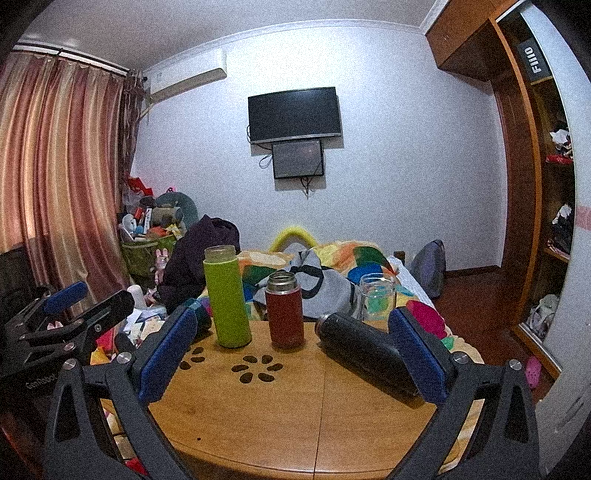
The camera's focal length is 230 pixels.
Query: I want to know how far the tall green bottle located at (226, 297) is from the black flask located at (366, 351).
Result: 23.2 cm
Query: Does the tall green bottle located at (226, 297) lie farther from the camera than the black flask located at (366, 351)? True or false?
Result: True
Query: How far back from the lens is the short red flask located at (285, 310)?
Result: 35.5 cm
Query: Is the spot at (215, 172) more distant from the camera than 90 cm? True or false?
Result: True
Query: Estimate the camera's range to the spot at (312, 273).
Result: 72.3 cm
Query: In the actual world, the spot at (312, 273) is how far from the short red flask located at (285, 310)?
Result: 37.6 cm
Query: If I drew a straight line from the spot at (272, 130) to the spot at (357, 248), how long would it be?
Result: 122.0 cm
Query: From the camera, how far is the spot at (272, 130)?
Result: 166.8 cm
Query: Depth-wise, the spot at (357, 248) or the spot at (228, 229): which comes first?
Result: The spot at (357, 248)
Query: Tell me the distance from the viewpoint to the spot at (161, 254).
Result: 122.1 cm
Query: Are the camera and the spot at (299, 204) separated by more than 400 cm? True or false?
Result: False
